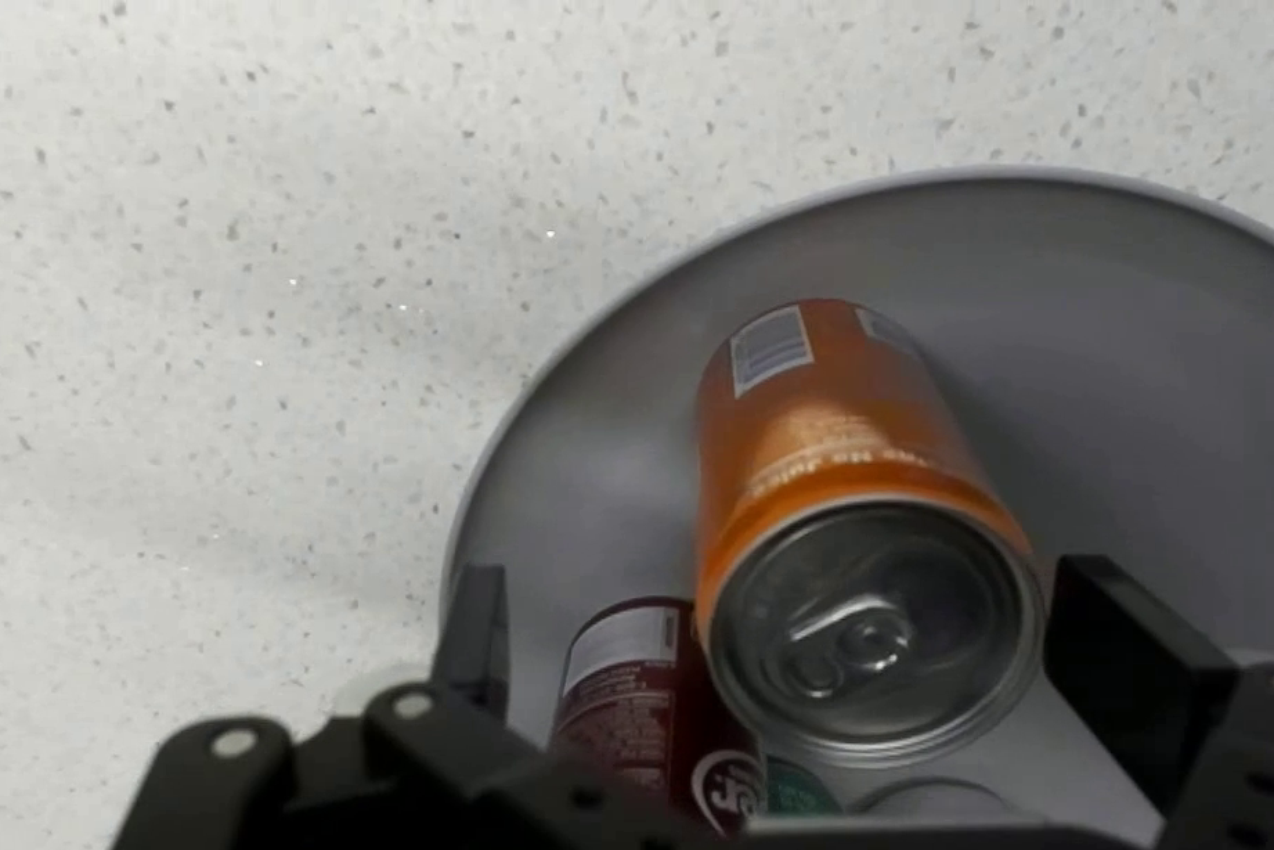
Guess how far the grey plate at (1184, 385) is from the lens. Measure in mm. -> 247 mm
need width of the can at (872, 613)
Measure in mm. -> 49 mm
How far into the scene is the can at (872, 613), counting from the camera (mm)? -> 167 mm
